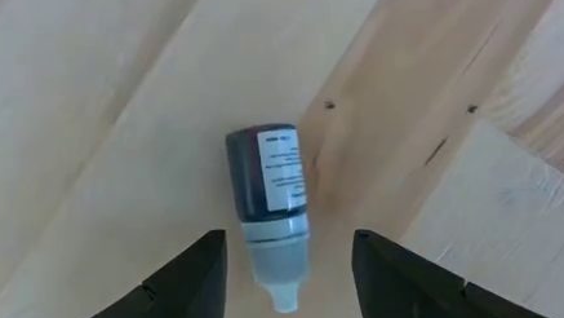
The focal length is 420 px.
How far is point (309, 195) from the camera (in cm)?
12.1
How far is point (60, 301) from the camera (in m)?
0.119
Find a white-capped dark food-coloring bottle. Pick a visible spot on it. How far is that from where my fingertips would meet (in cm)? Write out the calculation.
Where the fingertips would meet: at (300, 254), depth ≈ 10.9 cm
White-capped dark food-coloring bottle: at (262, 146), depth ≈ 10.3 cm
Ahead = object depth - fingertip depth = 10.3 - 10.9 = -0.6 cm
Right of the fingertips ≈ -1.0 cm
Down from the fingertips ≈ -2.7 cm
Distance = √(ahead² + right² + down²) = √((-0.6)² + (-1.0)² + (-2.7)²) = 2.9 cm
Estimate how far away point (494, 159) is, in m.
0.123
